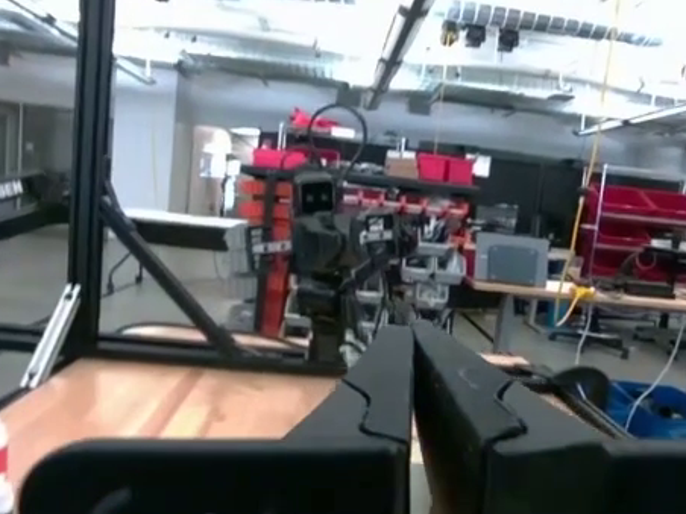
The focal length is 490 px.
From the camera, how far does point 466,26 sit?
14.575 feet

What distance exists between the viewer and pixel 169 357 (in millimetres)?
732

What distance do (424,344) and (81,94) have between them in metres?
0.750

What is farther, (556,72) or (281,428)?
(556,72)

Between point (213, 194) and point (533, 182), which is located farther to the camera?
point (213, 194)

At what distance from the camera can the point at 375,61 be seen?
479.5 centimetres

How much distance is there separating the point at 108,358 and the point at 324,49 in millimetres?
4640

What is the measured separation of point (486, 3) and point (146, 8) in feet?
10.040

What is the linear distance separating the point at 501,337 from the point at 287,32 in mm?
3591

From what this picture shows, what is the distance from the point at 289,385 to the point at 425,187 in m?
1.703

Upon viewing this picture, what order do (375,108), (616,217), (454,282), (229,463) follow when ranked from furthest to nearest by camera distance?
1. (375,108)
2. (616,217)
3. (454,282)
4. (229,463)

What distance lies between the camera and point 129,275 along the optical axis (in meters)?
4.806

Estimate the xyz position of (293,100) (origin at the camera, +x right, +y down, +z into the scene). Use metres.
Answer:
(-0.499, -1.602, 5.048)

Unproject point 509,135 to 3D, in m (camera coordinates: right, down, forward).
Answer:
(1.701, -1.240, 4.939)

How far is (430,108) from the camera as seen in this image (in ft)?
16.204

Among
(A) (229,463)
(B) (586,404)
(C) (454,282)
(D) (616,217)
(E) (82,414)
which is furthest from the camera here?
(D) (616,217)

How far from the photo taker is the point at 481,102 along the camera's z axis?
4.871 metres

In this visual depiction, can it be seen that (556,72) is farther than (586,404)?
Yes

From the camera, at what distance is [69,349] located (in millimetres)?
709

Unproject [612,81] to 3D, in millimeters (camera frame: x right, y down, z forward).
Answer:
(2641, -1725, 4670)

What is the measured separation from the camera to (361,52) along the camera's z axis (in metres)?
4.754

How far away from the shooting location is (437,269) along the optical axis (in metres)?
2.291

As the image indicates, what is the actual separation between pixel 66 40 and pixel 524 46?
428.2 cm
